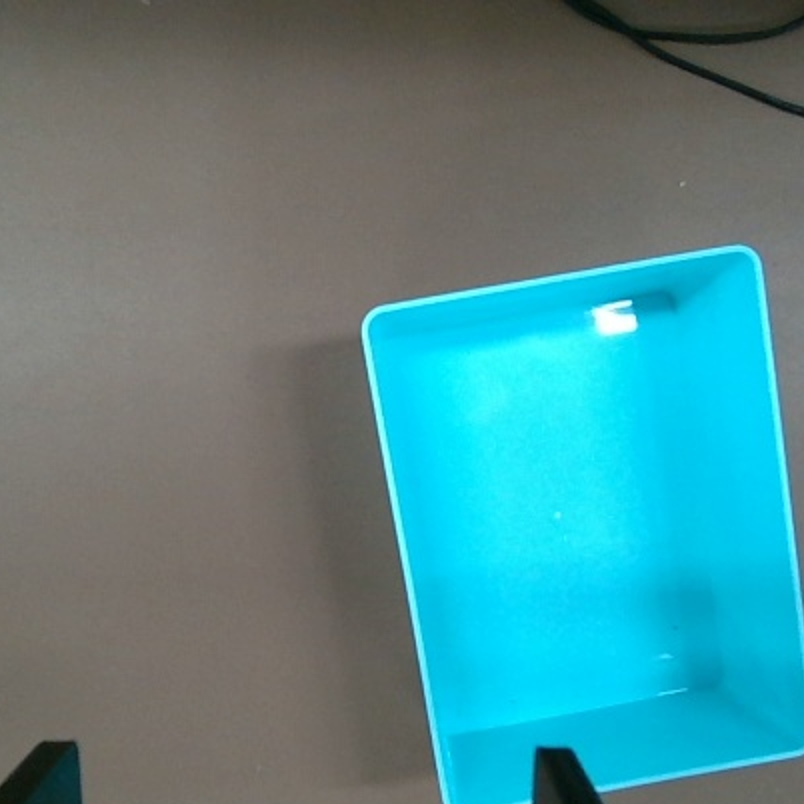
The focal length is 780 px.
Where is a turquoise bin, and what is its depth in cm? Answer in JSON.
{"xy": [581, 425], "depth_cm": 56.0}
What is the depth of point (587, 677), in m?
0.576
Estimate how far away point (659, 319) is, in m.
0.554
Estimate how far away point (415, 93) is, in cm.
53.7
